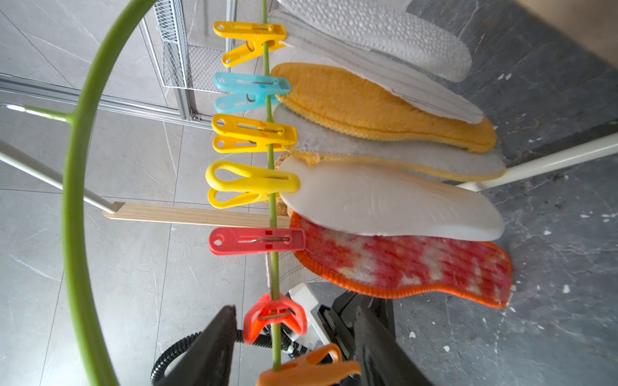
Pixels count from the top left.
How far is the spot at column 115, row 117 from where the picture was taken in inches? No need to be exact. 28
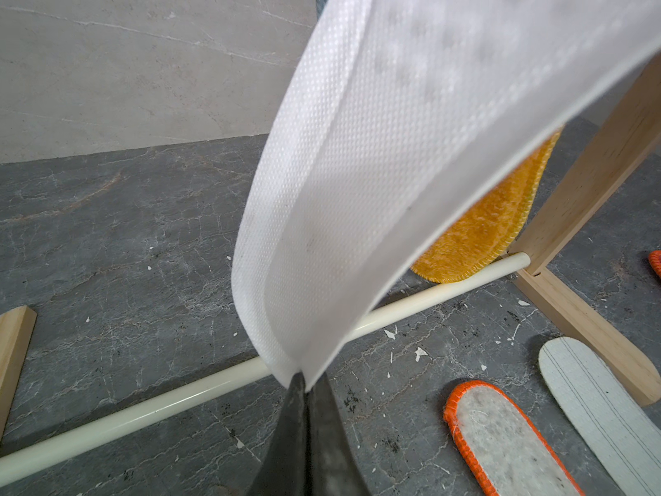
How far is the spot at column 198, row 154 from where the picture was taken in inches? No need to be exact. 15
